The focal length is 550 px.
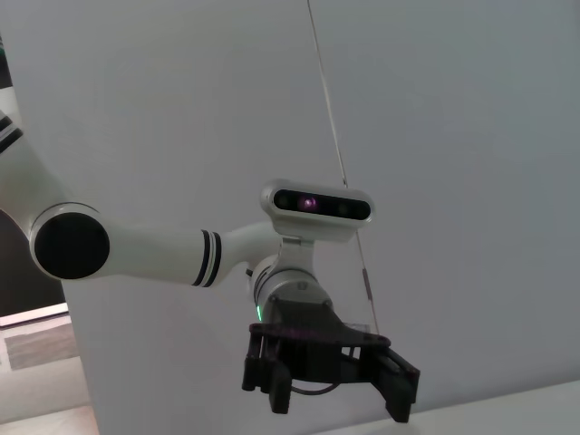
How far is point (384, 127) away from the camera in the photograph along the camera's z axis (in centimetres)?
71.7

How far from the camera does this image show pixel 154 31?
2.333 ft

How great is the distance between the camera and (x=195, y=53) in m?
0.712

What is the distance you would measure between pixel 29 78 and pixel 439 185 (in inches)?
21.63

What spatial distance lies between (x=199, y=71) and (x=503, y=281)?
48.4 cm

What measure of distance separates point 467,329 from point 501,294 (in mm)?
64

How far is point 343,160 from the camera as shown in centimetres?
71.7

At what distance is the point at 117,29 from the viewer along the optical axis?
71.1cm

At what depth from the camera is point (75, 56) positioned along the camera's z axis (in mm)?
713

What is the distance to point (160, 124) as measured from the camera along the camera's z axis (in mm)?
715

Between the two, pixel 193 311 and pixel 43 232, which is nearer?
pixel 43 232

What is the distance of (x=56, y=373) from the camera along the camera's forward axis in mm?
2228

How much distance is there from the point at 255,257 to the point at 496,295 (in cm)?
36.8

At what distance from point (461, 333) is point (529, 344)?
0.299 feet

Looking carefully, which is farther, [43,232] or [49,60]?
[49,60]

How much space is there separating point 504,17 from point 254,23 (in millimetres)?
321

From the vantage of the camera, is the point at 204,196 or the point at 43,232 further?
the point at 204,196

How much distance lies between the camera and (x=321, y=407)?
0.770 meters

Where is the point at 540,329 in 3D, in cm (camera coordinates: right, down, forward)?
(32.5, 14.7, 73.7)

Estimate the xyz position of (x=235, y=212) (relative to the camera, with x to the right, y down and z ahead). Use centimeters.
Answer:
(-8.0, -0.8, 72.0)

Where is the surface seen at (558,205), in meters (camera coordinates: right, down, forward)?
(0.341, -0.018, 0.720)
